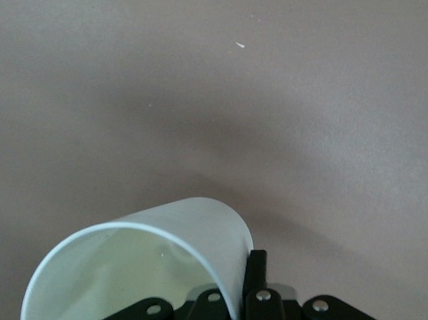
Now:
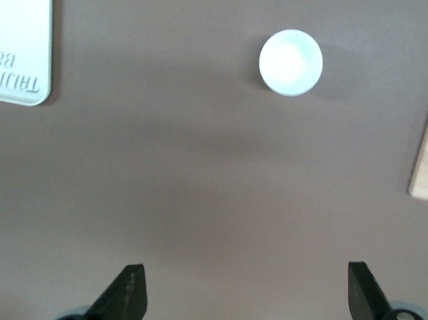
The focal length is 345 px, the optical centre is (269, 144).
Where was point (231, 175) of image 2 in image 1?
out of view
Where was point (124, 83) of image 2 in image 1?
out of view
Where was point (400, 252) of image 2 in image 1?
out of view
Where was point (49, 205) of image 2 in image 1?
out of view
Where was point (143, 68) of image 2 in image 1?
out of view
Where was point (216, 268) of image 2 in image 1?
out of view
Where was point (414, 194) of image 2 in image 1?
out of view
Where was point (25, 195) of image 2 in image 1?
out of view
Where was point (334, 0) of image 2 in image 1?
[302, 107]
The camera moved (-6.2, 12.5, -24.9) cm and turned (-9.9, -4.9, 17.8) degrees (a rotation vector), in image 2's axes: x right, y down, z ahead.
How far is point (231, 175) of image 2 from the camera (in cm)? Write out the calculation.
Same point in image 1: out of view, so can't triangulate
Depth ~ 53.4 cm
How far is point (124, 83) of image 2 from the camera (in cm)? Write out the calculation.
Same point in image 1: out of view, so can't triangulate
Depth ~ 51.2 cm
